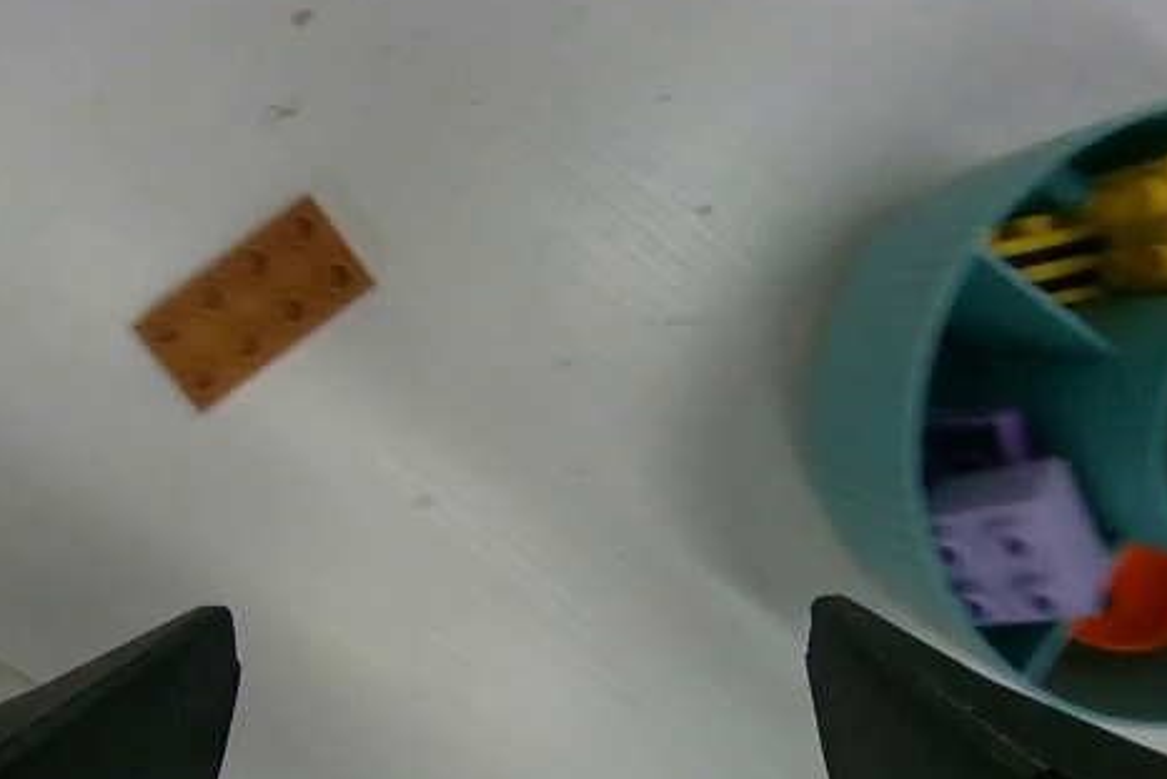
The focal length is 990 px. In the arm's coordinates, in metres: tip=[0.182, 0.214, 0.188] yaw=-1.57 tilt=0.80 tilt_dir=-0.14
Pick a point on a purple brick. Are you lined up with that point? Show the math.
Purple brick: pixel (1028, 559)
Going straight down, the gripper lands at: (468, 512)
Error right in the image ≈ 0.117 m
Error up in the image ≈ -0.003 m
Image right, in the arm's axes = (cos(yaw), sin(yaw)) = (cos(-1.57), sin(-1.57)) = (0.001, -1.000)
Image up, in the arm's axes = (-sin(yaw), cos(yaw)) = (1.000, 0.001)
Move = error right · image right + error up · image up = 0.117 · (0.001, -1.000) + (-0.003) · (1.000, 0.001) = (-0.003, -0.117) m
Goal = tip + move = (0.182, 0.214) + (-0.003, -0.117) = (0.179, 0.097) m
Length of the move = √((-0.003)² + (-0.117)²) = 0.117 m
Lined up (within 0.02 m)? 0.117 ≥ 0.02, so no
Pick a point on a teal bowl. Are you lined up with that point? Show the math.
Teal bowl: pixel (937, 324)
Going straight down, the gripper lands at: (468, 512)
Error right in the image ≈ 0.098 m
Error up in the image ≈ 0.049 m
Image right, in the arm's axes = (cos(yaw), sin(yaw)) = (cos(-1.57), sin(-1.57)) = (0.001, -1.000)
Image up, in the arm's axes = (-sin(yaw), cos(yaw)) = (1.000, 0.001)
Move = error right · image right + error up · image up = 0.098 · (0.001, -1.000) + 0.049 · (1.000, 0.001) = (0.049, -0.098) m
Goal = tip + move = (0.182, 0.214) + (0.049, -0.098) = (0.231, 0.116) m
Length of the move = √(0.049² + (-0.098)²) = 0.110 m
Lined up (within 0.02 m)? 0.110 ≥ 0.02, so no
